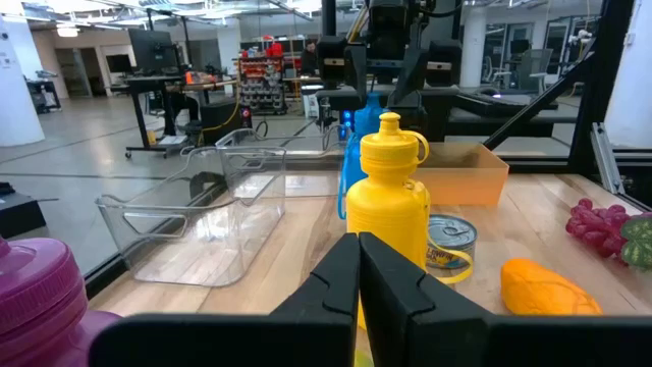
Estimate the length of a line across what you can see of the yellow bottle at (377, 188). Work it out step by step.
True size ~ 6.2 cm
Opposite edges: (351, 186), (426, 192)
Apparent size = sqrt((426 - 351)**2 + (192 - 186)**2) = 75 px
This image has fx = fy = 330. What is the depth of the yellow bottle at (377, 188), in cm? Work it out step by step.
Depth = focal length * true size / apparent size = 330 * 6.2 / 75 = 27.3 cm
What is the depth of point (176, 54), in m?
4.165
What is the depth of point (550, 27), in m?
4.015
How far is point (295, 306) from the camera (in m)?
0.060
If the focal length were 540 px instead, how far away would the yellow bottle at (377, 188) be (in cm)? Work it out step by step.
Depth = focal length * true size / apparent size = 540 * 6.2 / 75 = 44.6 cm
